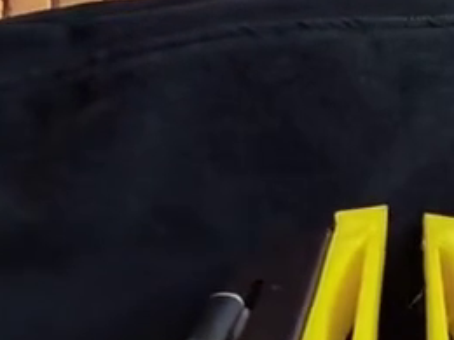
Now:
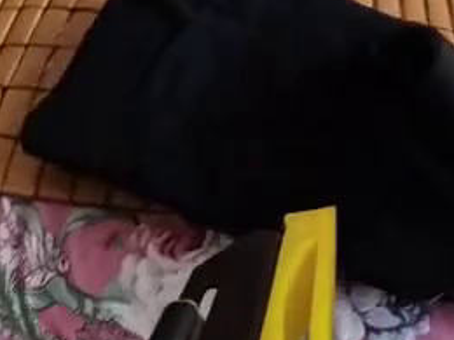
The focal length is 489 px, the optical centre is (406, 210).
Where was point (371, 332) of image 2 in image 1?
out of view
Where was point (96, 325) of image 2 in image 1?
out of view
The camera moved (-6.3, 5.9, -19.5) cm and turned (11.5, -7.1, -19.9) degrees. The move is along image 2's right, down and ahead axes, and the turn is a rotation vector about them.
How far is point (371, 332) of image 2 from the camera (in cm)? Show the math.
Match in image 1: out of view, so can't triangulate
Depth by eye ≈ 33.6 cm
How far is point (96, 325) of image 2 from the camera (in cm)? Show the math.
Match in image 1: out of view, so can't triangulate
Depth by eye ≈ 28.4 cm
